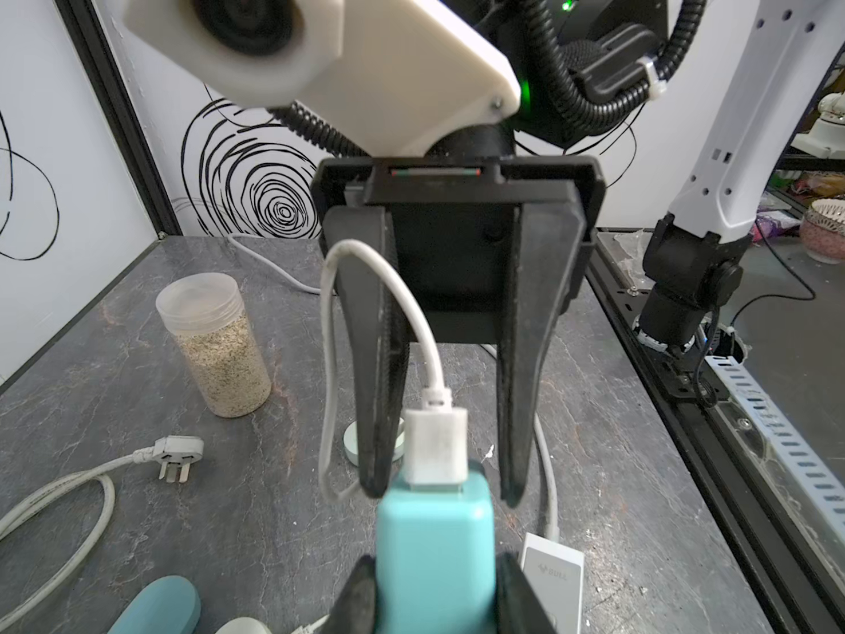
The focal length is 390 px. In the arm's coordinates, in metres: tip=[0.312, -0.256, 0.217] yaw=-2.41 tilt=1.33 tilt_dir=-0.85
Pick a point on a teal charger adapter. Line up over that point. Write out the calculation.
Teal charger adapter: at (435, 570)
Where the gripper would land: (435, 564)
Error right in the image ~ 0.000 m
Error up in the image ~ -0.008 m
Image right, in the arm's axes = (cos(yaw), sin(yaw)) = (cos(-2.41), sin(-2.41)) = (-0.744, -0.668)
Image up, in the arm's axes = (-sin(yaw), cos(yaw)) = (0.668, -0.744)
Move = error right * image right + error up * image up = 0.000 * (-0.744, -0.668) + (-0.008) * (0.668, -0.744) = (-0.005, 0.006) m
Target = tip + move = (0.312, -0.256) + (-0.005, 0.006) = (0.307, -0.250) m
Distance to move = sqrt((-0.005)**2 + 0.006**2) = 0.008 m
Lined up before moving (within 0.02 m)? 0.008 < 0.02, so yes
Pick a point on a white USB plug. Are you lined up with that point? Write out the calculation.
White USB plug: at (435, 446)
Where the gripper would land: (435, 564)
Error right in the image ~ 0.000 m
Error up in the image ~ 0.012 m
Image right, in the arm's axes = (cos(yaw), sin(yaw)) = (cos(-2.41), sin(-2.41)) = (-0.744, -0.668)
Image up, in the arm's axes = (-sin(yaw), cos(yaw)) = (0.668, -0.744)
Move = error right * image right + error up * image up = 0.000 * (-0.744, -0.668) + 0.012 * (0.668, -0.744) = (0.008, -0.009) m
Target = tip + move = (0.312, -0.256) + (0.008, -0.009) = (0.320, -0.265) m
Distance to move = sqrt(0.008**2 + (-0.009)**2) = 0.012 m
Lined up (within 0.02 m)? 0.012 < 0.02, so yes
